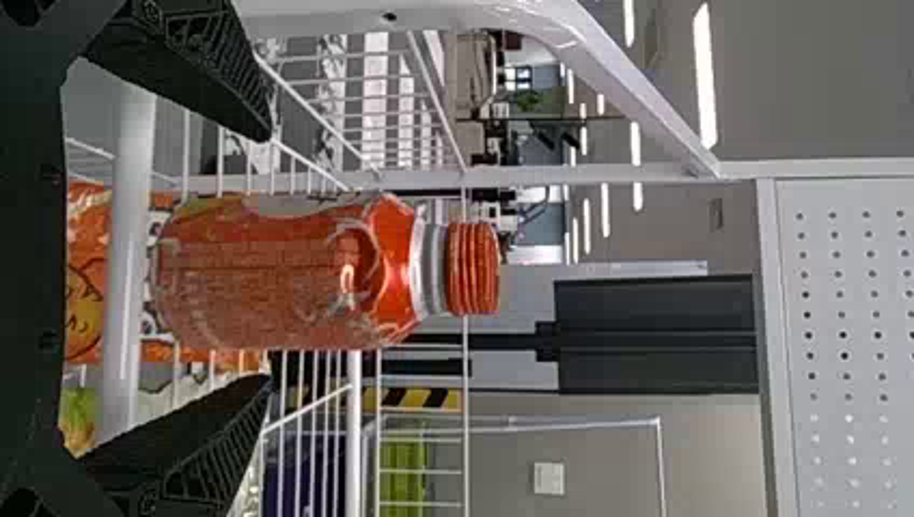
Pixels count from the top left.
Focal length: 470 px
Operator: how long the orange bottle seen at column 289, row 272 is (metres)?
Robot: approx. 0.128 metres
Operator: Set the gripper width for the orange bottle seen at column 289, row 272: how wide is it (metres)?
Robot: approx. 0.055 metres
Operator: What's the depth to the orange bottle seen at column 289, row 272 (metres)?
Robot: approx. 0.165 metres
